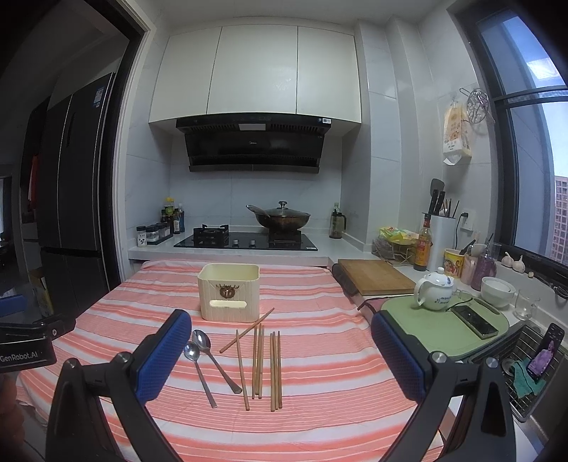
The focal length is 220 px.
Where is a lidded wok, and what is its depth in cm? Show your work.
Location: (282, 218)
Edge pixels: (255, 216), (309, 216)
Apparent size = 309 - 255 = 54 px
Physical size ~ 29.8 cm
Distance from the camera = focal length * physical size / apparent size = 220 * 29.8 / 54 = 121.4 cm
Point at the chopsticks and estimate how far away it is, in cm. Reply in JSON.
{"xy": [259, 359], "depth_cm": 41.2}
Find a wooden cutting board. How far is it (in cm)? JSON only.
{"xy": [376, 277], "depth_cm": 68.0}
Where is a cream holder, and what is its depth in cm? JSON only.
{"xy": [229, 297], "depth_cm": 53.0}
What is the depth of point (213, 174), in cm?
143.9
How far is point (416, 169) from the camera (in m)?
0.88
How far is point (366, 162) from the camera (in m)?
1.04
